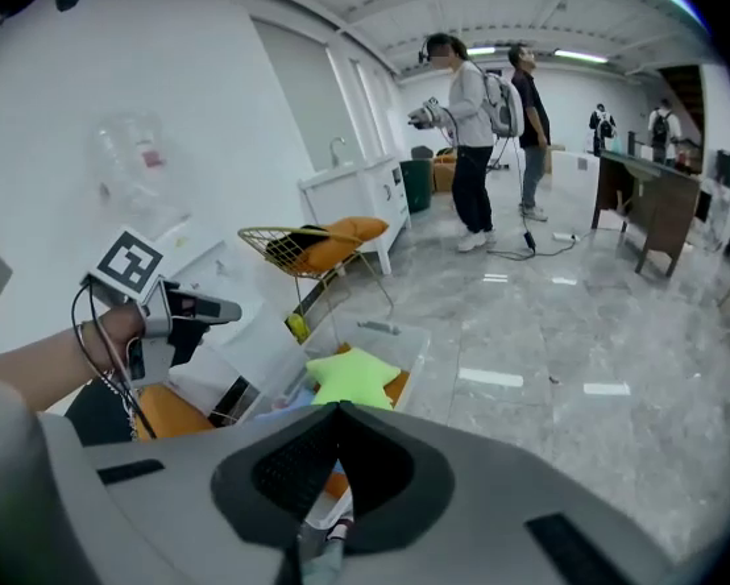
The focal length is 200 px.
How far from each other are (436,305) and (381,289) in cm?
41.1

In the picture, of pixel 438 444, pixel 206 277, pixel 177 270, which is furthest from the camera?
pixel 206 277

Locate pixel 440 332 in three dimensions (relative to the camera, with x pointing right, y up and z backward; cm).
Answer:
(38.1, -19.7, -96.9)

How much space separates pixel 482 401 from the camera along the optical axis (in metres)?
0.648

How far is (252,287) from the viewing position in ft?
2.324

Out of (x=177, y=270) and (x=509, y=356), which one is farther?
(x=509, y=356)

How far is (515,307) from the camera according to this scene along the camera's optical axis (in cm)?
96.1

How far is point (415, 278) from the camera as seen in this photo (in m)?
1.398

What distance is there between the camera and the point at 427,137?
3.740 m

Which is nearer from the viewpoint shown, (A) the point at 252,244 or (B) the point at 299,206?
(A) the point at 252,244

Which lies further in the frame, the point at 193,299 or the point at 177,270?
the point at 177,270

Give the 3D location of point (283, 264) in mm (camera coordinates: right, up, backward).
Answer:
(-321, 117, -753)

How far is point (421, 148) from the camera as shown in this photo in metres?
3.345

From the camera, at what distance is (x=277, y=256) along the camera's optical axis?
710 mm

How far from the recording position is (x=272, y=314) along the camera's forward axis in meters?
0.792

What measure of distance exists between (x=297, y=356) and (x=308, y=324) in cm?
59.6

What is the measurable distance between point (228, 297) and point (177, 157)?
66.2cm

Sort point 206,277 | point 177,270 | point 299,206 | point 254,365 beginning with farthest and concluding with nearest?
point 299,206 > point 254,365 > point 206,277 > point 177,270

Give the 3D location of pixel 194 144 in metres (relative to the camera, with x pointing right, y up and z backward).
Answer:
(-0.770, 0.725, -0.626)

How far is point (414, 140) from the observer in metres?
3.857

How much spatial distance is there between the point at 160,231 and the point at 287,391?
28.55 inches

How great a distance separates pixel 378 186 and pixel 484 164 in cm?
75.9

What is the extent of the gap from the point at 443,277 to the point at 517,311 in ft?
1.698
